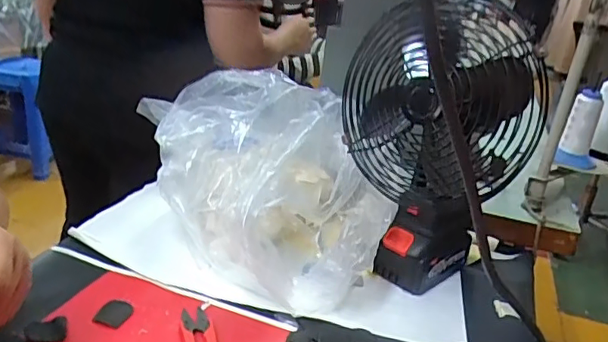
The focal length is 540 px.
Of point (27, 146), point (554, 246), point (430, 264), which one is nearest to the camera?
point (430, 264)

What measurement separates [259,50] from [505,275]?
549 millimetres

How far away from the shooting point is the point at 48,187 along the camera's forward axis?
2.05 meters

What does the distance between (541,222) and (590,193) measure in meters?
1.95

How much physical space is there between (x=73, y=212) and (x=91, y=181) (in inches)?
4.35

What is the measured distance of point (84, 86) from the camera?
1.00 meters

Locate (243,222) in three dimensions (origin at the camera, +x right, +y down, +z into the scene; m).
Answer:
(-0.057, 0.048, 0.503)

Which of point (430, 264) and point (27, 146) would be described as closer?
point (430, 264)

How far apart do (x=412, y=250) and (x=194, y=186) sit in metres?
0.25

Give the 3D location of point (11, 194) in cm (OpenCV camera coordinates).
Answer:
(-105.3, 8.6, 195.0)

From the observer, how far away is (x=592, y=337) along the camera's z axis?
70.31 inches

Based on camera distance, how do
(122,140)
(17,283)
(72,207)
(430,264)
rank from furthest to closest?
(72,207), (122,140), (430,264), (17,283)

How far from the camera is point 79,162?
1105 mm

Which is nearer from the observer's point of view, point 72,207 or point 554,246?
point 554,246

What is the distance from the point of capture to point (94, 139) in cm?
106.6

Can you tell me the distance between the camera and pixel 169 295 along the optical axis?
0.54 m

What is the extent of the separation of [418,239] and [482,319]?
0.10m

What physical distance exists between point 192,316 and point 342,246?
154 millimetres

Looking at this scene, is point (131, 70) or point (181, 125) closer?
point (181, 125)

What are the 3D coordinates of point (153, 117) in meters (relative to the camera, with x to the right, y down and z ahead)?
(-0.182, -0.064, 0.653)

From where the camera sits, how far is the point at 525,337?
0.53 m

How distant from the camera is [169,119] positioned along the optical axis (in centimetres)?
61.8

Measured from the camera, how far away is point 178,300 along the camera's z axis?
20.87 inches
